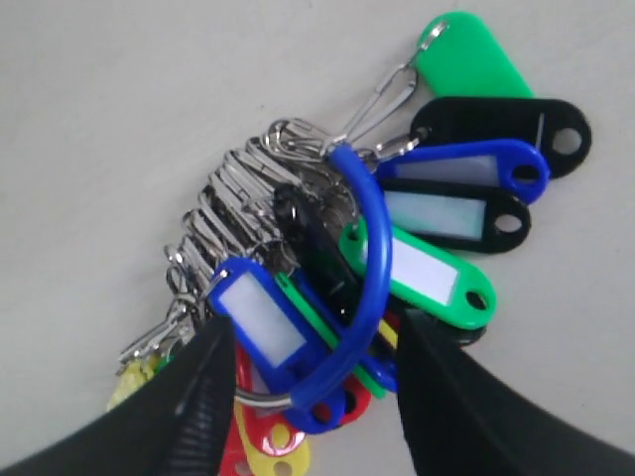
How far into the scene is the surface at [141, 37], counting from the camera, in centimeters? 20.7 cm
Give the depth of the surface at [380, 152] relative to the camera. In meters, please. 0.151 m
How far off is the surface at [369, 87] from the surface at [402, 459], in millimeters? 120 mm
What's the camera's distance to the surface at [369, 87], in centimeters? 16.2 cm
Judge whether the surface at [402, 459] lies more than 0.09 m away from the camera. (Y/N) Y
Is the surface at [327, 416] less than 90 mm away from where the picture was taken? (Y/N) N
